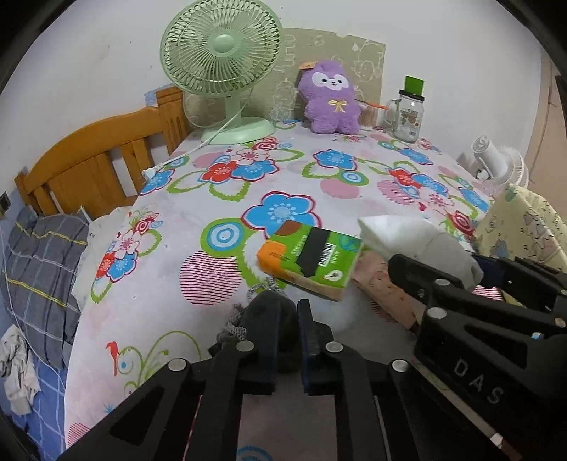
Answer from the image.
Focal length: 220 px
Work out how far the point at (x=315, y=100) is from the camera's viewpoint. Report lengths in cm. ~41.3 cm
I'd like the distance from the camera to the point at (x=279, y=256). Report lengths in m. ~0.164 m
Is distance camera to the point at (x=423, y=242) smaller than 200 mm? yep
